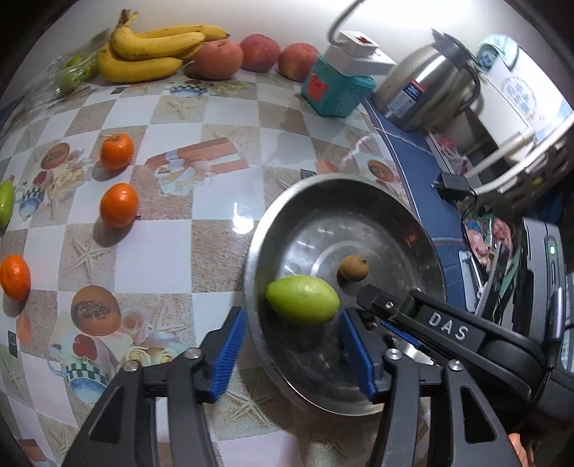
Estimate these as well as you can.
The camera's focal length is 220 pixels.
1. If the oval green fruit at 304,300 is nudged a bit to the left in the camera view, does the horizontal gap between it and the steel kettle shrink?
no
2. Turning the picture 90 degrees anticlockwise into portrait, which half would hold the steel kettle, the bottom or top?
top
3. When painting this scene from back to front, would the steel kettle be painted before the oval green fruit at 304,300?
yes
